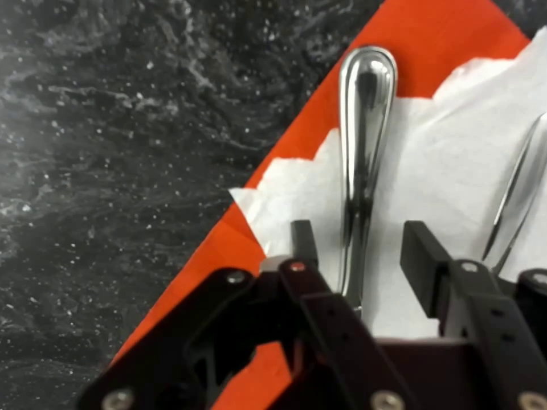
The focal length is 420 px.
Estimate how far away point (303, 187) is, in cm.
17.2
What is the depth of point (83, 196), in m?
0.174
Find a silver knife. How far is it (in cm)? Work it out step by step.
Position in the image: (525, 180)
Opposite edges: (506, 187), (534, 198)
Size in the image = √((534 − 506)² + (198 − 187)²) = 30 px
Actual size ≈ 1.3 cm
Distance = focal length × actual size ÷ size in the image = 420 × 1.3 ÷ 30 = 18.2 cm
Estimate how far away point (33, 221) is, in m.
0.178
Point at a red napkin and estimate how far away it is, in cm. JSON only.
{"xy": [437, 33], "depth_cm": 15.3}
